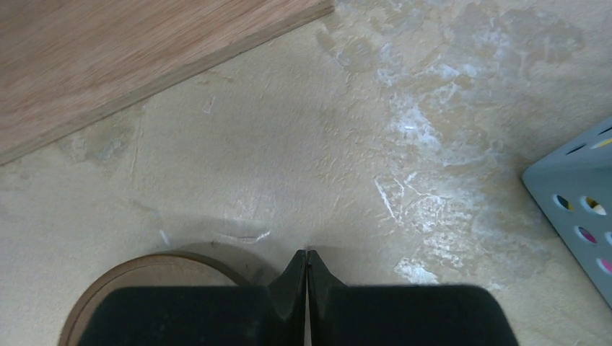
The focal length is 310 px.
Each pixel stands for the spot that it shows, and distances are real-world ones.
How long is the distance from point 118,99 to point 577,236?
21.9cm

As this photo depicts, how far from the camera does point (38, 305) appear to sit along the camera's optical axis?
16.6 centimetres

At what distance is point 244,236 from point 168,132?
6.8cm

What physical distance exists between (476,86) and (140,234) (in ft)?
0.610

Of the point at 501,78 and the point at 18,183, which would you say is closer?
the point at 501,78

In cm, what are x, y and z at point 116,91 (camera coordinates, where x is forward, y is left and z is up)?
(15.6, 9.8, 4.3)

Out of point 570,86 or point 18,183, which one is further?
point 18,183

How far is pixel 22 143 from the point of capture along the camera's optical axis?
16.0 centimetres

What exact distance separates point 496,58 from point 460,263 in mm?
101

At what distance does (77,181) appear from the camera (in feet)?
0.550

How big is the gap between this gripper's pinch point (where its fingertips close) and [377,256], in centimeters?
3.5

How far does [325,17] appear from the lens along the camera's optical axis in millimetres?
160

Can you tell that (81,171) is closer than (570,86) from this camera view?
No

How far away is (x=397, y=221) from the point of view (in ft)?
0.496

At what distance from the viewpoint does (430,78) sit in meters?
0.153

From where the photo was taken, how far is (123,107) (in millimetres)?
165

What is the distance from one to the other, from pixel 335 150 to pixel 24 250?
6.97 inches

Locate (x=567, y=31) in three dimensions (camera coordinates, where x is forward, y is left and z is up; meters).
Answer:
(0.149, -0.123, 0.070)

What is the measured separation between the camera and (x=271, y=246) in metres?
0.156

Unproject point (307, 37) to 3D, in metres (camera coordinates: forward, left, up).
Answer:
(0.160, 0.002, 0.072)

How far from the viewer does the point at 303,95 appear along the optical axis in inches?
6.25

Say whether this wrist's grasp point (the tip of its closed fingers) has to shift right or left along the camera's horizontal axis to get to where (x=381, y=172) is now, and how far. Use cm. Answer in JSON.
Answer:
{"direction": "right", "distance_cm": 3.6}

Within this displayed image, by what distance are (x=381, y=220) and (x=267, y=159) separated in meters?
0.064

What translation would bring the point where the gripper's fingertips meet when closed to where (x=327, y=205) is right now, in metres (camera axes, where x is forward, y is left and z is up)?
(0.009, -0.010, 0.022)

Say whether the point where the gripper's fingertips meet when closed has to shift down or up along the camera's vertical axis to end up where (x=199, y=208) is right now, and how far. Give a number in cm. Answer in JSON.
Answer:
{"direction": "up", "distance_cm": 2.0}
